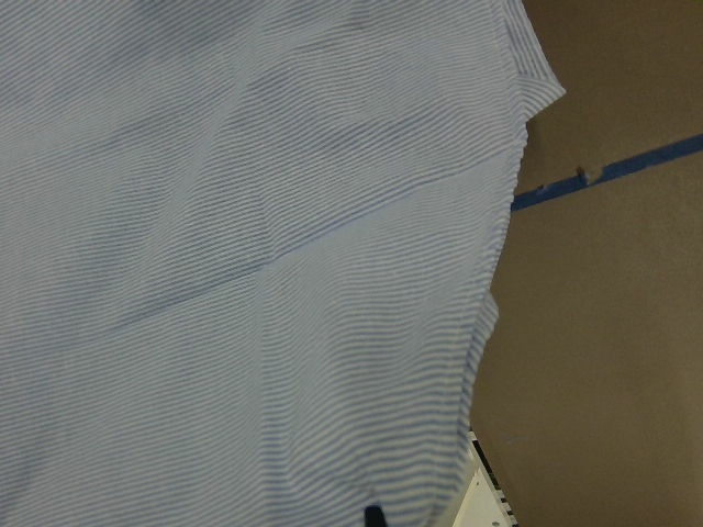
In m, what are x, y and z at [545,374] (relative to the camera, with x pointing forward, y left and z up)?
(0.387, -0.147, -0.086)

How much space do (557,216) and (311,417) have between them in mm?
219

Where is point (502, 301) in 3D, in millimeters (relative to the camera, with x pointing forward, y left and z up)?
(361, -106, -28)

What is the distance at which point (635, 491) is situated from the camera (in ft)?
1.43

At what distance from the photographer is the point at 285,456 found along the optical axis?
0.19m

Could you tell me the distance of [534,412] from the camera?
0.41 m

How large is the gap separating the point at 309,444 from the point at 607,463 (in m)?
0.36

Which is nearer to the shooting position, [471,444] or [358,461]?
[358,461]

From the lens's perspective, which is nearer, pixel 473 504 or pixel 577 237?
pixel 577 237

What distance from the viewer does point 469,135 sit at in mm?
240

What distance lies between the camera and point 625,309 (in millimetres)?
348

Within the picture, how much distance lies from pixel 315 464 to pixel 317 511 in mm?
14

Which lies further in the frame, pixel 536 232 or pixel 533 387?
pixel 533 387

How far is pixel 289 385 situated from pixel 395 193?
0.326ft

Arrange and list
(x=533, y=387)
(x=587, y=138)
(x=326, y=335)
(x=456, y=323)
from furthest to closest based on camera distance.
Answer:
(x=533, y=387) → (x=587, y=138) → (x=326, y=335) → (x=456, y=323)

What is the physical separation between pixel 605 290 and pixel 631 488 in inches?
8.26

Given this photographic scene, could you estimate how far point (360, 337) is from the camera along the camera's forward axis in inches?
7.75

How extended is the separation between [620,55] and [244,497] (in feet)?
0.93

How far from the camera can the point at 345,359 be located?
7.56 inches

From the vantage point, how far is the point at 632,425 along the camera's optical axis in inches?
15.69

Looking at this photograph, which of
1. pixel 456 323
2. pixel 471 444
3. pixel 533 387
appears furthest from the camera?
pixel 471 444

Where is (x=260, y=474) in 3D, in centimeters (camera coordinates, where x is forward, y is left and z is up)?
(19.5, 3.5, -8.2)

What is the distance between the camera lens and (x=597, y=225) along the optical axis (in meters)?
0.32
